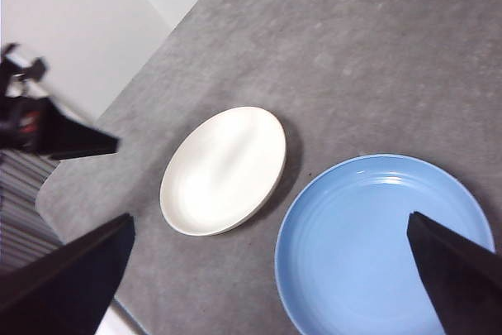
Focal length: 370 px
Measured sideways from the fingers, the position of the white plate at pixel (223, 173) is 0.07 m left.
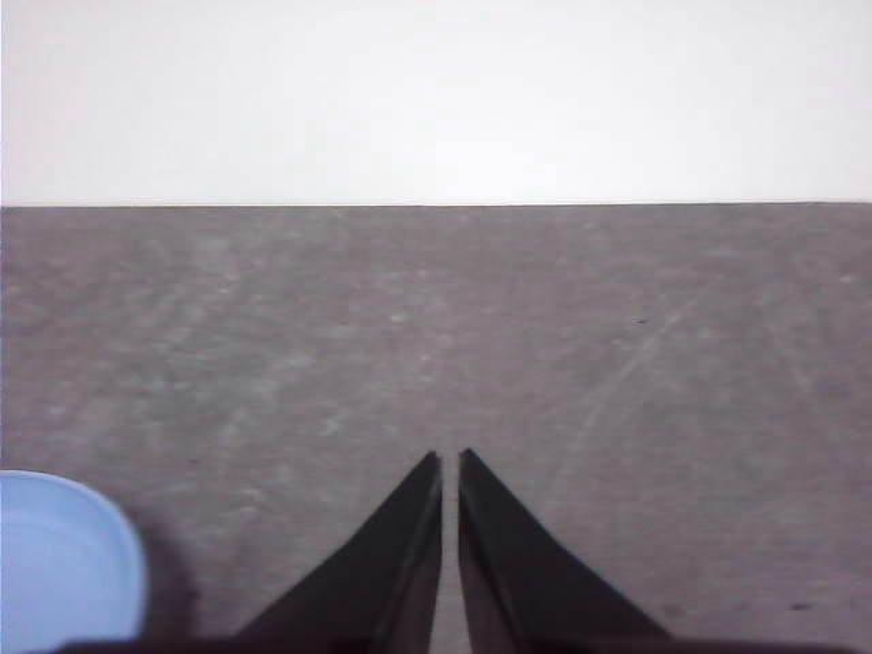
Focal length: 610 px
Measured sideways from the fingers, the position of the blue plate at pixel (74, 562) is 0.16 m left.
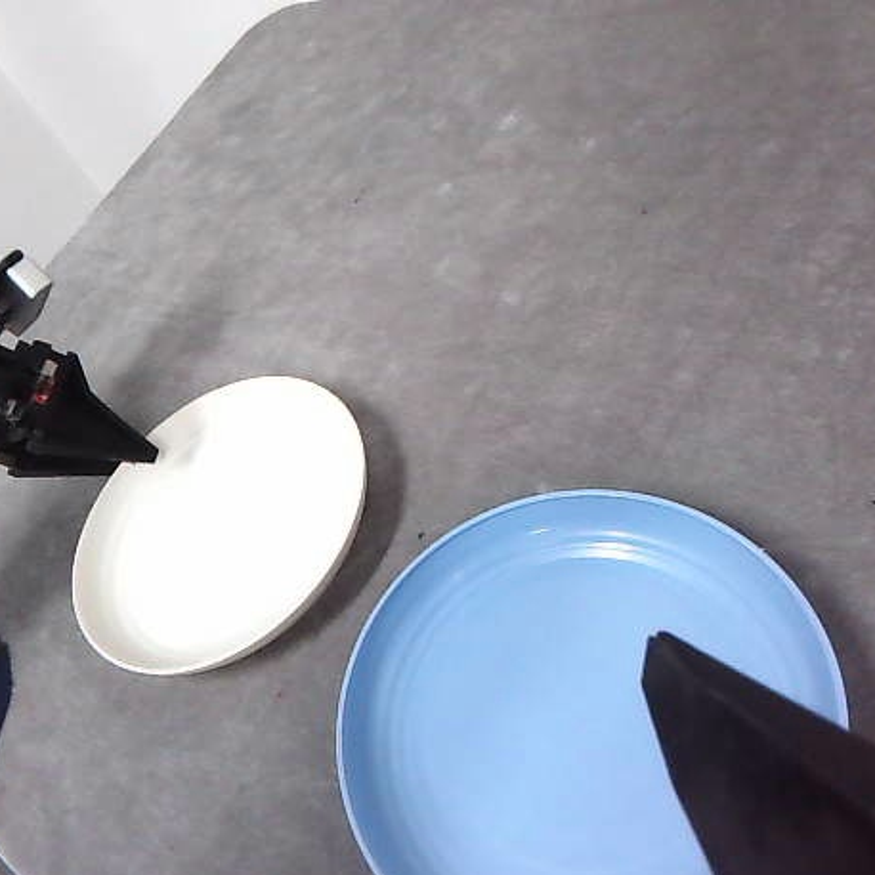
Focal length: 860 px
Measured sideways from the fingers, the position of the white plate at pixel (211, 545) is 0.07 m left.
